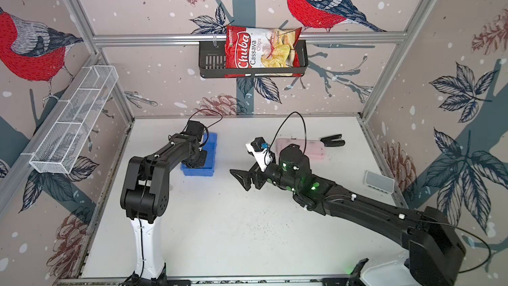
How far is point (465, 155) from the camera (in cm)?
71.8
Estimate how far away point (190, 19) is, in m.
0.918
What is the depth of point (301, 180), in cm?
61.0
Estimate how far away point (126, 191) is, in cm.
56.3
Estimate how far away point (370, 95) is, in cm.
119.0
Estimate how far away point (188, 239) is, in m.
0.861
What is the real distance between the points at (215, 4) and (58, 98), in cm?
61.1
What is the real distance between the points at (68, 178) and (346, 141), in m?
1.113
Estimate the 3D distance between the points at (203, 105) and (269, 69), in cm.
43.7
